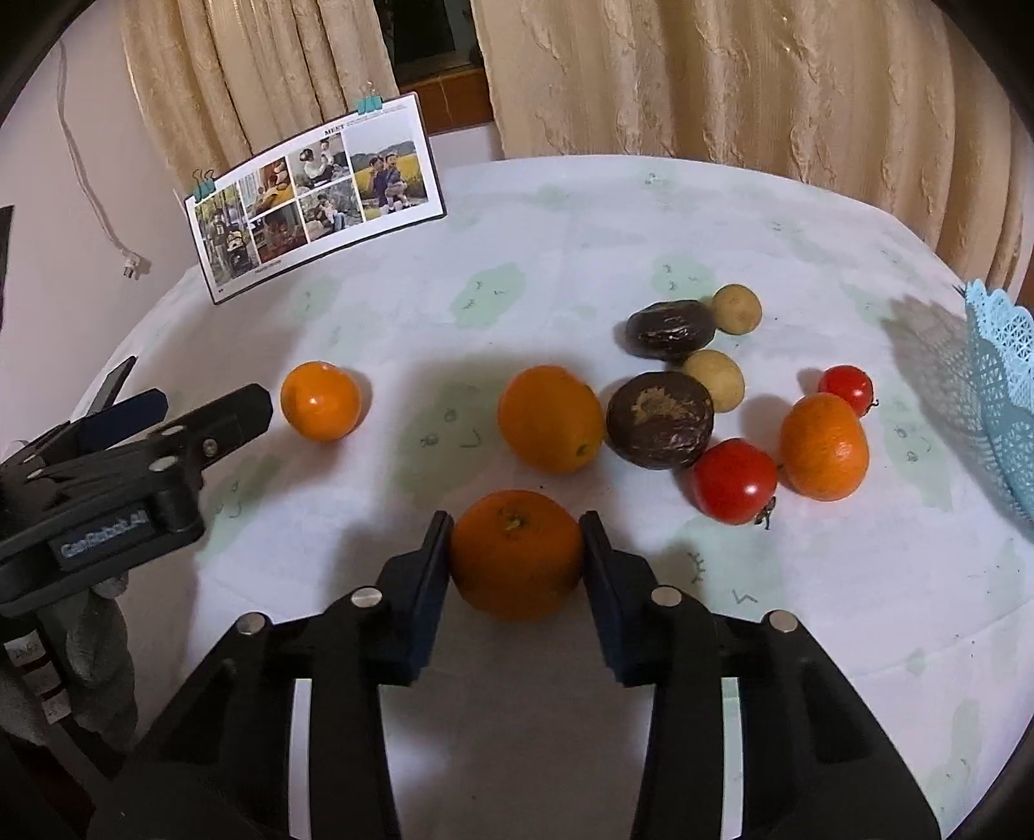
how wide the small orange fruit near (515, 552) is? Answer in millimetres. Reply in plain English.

Probably around 35 millimetres.

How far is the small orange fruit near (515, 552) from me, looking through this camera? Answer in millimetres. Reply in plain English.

Roughly 96 millimetres from the viewpoint.

